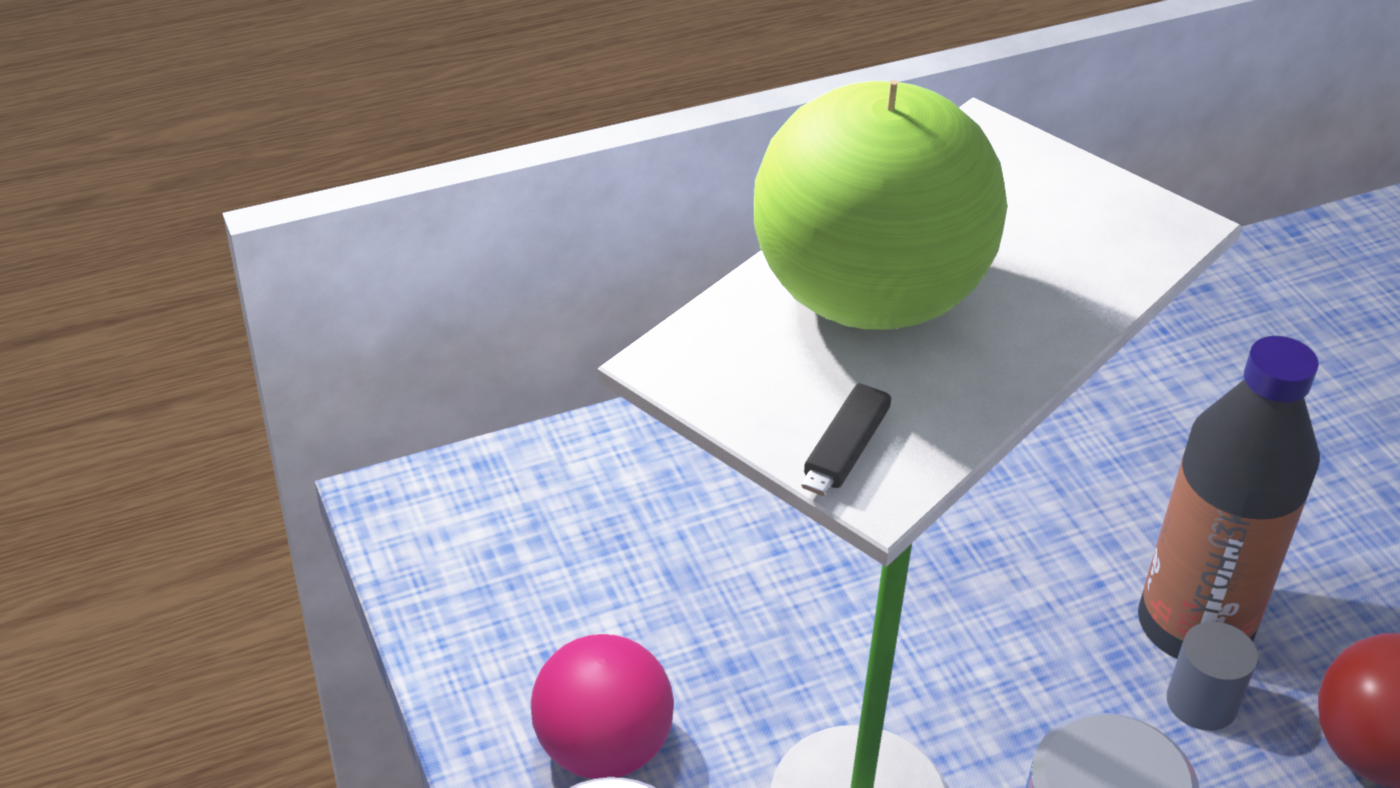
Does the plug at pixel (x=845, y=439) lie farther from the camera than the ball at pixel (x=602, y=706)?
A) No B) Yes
A
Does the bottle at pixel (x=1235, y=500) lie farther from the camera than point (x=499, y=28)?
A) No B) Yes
A
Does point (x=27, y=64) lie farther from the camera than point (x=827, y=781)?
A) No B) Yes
B
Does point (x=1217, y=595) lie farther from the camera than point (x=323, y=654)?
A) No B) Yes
A
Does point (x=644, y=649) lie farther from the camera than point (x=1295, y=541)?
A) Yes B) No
B
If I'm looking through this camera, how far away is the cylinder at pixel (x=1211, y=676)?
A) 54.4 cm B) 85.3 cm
B
